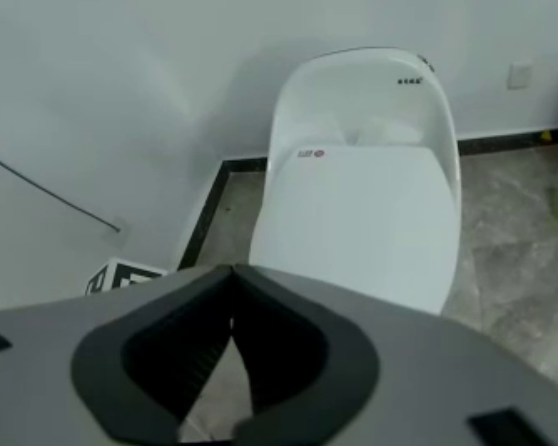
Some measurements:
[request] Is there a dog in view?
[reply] No, there isn't.
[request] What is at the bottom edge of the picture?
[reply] It is part of the gripper, with dark, angular jaws.
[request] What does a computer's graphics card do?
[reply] It processes and renders images for display on a screen.
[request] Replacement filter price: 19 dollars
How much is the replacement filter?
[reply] 19 dollars
[request] What's the range from the camera to point (96, 246) (cm)? No need to be exact. Number only.
[reply] 63
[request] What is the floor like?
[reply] It is a grey tiled floor with a dark baseboard along the walls.
